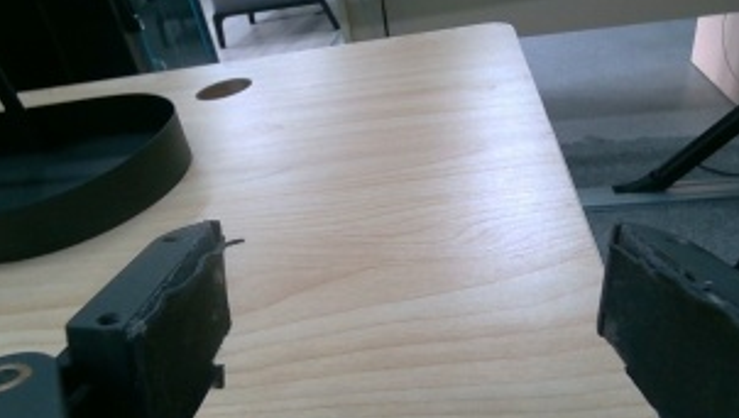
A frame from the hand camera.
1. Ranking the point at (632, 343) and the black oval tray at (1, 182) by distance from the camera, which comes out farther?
the black oval tray at (1, 182)
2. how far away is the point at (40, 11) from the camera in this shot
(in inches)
around 55.2 inches
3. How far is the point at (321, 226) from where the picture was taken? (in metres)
around 0.255 metres
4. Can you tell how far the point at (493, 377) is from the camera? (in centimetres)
around 16.5 centimetres
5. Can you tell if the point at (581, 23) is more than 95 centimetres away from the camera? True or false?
true
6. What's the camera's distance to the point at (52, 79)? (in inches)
around 57.8 inches
